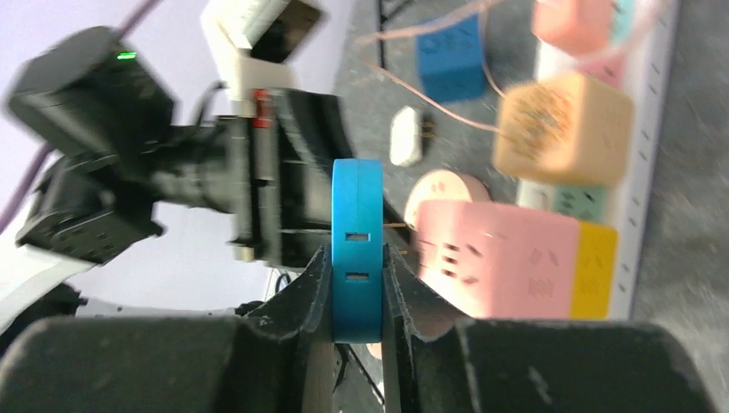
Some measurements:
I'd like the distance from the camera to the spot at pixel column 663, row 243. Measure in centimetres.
around 22.9 centimetres

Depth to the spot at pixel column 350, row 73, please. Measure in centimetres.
around 66.6 centimetres

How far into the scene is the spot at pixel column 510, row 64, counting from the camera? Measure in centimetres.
around 35.2 centimetres

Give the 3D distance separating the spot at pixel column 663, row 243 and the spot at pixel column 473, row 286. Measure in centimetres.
around 15.2 centimetres

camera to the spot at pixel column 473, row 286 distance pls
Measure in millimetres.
around 166 millimetres

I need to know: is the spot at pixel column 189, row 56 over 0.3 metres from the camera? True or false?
true

